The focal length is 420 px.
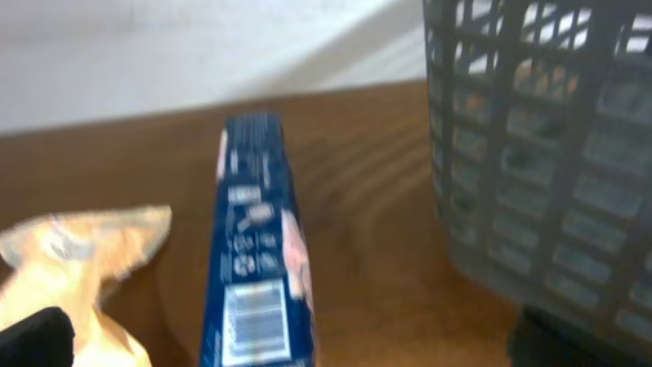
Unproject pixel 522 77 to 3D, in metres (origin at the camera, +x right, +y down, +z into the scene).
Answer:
(0.090, -0.049, 0.196)

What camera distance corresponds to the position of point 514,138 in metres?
0.215

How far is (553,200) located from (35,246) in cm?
36.9

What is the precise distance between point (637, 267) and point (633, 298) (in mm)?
20

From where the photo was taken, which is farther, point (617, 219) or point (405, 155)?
point (405, 155)

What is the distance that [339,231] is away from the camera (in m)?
0.360

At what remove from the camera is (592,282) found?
0.733 ft

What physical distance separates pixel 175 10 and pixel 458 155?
440mm

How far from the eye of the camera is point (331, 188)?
0.413 meters

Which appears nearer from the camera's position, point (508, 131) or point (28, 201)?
point (508, 131)

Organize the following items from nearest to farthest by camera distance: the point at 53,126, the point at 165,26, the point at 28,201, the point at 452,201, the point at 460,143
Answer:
the point at 460,143, the point at 452,201, the point at 28,201, the point at 165,26, the point at 53,126

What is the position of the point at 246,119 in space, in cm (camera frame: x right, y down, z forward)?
(-7.4, -5.9, 38.4)

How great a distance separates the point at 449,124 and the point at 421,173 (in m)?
0.184

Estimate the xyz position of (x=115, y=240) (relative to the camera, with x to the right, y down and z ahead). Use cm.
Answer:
(-17.3, 4.7, 33.5)

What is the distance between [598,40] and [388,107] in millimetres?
393

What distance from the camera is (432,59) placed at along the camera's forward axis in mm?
232

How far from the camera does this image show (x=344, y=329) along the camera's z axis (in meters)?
0.281

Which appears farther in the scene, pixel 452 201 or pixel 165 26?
pixel 165 26

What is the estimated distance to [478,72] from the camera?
212 millimetres

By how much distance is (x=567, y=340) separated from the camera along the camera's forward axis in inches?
2.96

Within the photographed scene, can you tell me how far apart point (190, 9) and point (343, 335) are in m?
0.453

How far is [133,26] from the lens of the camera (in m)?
0.531

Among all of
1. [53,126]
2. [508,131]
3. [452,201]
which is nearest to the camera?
[508,131]
